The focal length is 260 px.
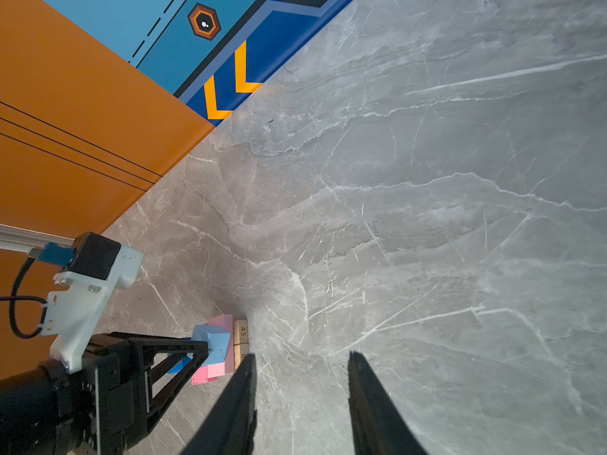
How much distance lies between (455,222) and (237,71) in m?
0.430

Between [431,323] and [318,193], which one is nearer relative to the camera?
[431,323]

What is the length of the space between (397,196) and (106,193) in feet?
2.302

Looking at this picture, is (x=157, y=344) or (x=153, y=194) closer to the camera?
(x=157, y=344)

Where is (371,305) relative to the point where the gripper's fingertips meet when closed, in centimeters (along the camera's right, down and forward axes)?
(6.4, 1.9, 14.3)

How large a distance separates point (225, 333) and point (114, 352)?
0.400 feet

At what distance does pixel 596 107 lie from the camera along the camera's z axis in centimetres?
18.3

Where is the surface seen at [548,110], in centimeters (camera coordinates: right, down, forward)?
(19.3, -8.7, 19.9)

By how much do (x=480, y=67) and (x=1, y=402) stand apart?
0.428m

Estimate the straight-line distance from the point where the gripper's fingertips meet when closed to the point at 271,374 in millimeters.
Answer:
213

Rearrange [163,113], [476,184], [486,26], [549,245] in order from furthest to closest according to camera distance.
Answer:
[163,113]
[486,26]
[476,184]
[549,245]

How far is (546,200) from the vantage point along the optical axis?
18.6 centimetres

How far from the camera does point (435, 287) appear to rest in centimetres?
21.3

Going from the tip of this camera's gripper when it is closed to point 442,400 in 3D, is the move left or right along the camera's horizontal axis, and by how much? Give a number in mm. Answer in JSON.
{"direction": "right", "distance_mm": 104}

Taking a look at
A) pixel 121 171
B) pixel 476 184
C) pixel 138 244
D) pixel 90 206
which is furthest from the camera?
pixel 90 206

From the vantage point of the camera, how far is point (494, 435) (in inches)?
6.76

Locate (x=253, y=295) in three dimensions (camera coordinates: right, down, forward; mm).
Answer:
(-63, 80, 325)

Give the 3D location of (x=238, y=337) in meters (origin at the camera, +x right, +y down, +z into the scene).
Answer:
(-0.077, 0.121, 0.303)

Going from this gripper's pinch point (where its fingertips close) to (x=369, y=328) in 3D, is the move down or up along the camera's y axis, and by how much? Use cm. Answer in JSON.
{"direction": "down", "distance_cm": 3.8}

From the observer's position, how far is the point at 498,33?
236 millimetres

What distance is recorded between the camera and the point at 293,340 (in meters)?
0.276

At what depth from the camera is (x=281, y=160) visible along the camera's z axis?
363mm

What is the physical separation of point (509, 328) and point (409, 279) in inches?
2.83

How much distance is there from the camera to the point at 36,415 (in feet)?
0.517

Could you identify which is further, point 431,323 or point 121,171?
point 121,171

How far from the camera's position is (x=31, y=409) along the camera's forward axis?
0.157 m

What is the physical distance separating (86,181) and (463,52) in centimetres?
74.9
